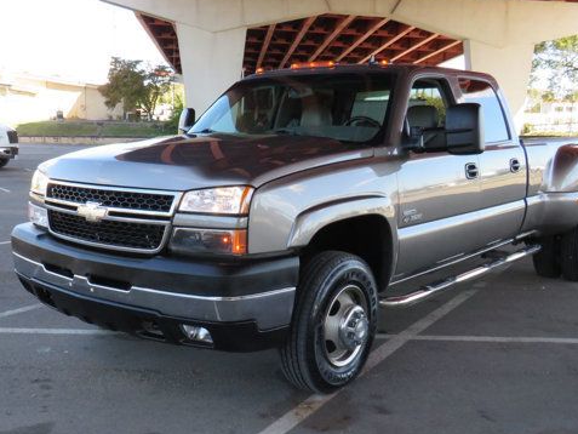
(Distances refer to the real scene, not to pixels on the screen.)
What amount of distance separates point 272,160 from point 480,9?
24.4 meters

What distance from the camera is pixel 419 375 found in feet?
14.7

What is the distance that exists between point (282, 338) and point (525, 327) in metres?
2.82

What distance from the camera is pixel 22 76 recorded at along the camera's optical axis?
62.5 metres

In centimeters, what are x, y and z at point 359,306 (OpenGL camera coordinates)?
(42, -54, -409)

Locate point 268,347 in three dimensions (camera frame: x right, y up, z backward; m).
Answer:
(-0.11, -0.68, -3.50)

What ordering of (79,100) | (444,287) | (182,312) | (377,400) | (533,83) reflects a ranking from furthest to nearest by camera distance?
(79,100) → (533,83) → (444,287) → (377,400) → (182,312)

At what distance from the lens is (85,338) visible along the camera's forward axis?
16.1 feet

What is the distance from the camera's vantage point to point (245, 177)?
3385 mm

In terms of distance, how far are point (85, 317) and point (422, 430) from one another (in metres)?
1.95

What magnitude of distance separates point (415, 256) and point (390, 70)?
1.29 meters

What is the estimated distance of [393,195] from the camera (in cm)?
427

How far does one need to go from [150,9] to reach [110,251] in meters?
20.9

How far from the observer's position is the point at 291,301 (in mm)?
3500

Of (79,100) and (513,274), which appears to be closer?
(513,274)

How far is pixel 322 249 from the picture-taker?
163 inches

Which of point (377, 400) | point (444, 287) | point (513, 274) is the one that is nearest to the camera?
point (377, 400)

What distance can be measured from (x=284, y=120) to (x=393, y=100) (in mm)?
809

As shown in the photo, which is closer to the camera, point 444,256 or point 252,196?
point 252,196

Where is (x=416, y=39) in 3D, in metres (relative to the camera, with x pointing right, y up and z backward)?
(6.69, 9.41, -36.26)

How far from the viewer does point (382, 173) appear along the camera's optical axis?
421 centimetres

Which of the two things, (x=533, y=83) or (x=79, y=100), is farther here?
(x=79, y=100)

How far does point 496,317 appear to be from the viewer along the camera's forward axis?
589 centimetres
